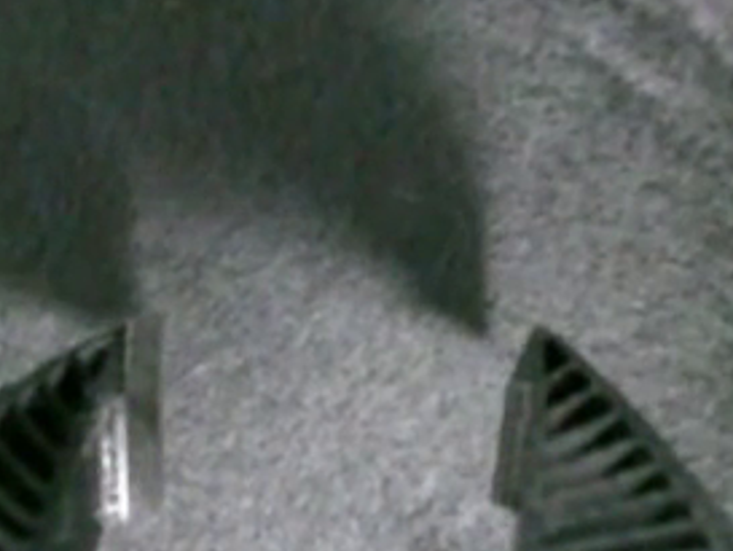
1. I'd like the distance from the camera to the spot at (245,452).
Approximately 5.5 inches.
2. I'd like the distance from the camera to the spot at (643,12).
Approximately 5.3 inches.
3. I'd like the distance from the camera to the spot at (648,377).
Approximately 5.7 inches.
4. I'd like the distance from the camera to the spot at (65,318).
Approximately 5.3 inches.
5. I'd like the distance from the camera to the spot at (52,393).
Approximately 4.5 inches.
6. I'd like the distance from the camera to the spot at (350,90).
Approximately 5.2 inches.
